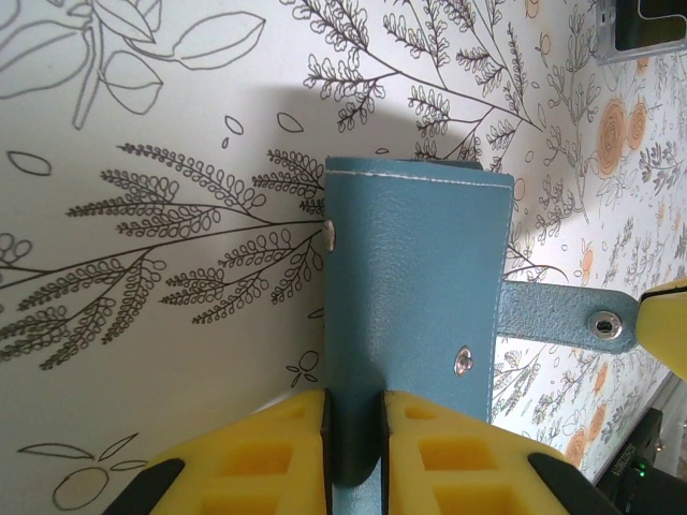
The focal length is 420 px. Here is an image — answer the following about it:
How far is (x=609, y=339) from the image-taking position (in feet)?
0.401

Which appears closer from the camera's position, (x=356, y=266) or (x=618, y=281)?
(x=356, y=266)

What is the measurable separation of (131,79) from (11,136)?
0.066 feet

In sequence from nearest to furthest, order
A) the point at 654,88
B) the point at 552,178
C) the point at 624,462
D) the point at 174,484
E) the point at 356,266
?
the point at 174,484, the point at 356,266, the point at 552,178, the point at 654,88, the point at 624,462

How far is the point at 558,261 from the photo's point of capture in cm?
20.0

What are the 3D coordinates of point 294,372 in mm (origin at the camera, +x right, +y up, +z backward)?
(-13, -29, -105)

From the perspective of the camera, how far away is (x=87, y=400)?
0.074 meters

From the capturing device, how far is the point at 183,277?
82mm

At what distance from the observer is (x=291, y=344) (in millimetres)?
103

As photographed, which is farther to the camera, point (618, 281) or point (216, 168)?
point (618, 281)

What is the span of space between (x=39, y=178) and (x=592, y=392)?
0.316m

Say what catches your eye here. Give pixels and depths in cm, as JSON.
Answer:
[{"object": "tabletop", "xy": [162, 129], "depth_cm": 7.5}, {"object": "teal card holder", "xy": [413, 279], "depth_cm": 9.1}]

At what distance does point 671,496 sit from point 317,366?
1.249ft

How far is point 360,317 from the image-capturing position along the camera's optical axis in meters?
0.083

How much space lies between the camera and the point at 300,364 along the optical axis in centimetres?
10.5

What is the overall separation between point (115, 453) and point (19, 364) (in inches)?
0.99

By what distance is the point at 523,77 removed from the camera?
0.150m

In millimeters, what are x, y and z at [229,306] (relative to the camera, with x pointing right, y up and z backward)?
(-25, -10, -90)
